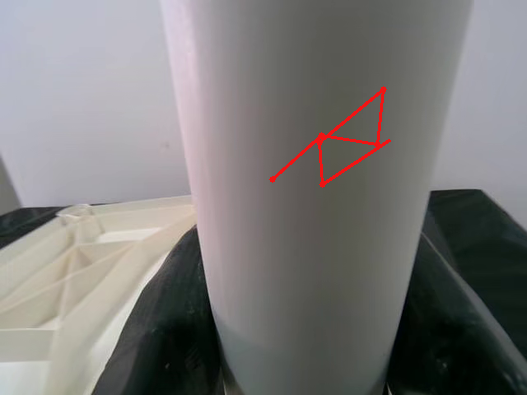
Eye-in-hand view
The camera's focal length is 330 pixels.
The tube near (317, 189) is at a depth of 5.3 centimetres.
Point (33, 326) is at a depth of 34.3 centimetres.
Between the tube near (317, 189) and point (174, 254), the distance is 3.5 centimetres.
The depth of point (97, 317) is 33.7 centimetres.
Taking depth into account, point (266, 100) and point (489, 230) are 56.5 centimetres apart.
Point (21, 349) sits 30.3 centimetres from the camera.
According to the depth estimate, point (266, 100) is 4.9 centimetres from the camera.
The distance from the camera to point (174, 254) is 7.0 centimetres.
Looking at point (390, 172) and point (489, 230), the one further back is point (489, 230).
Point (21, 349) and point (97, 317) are 6.4 centimetres apart.
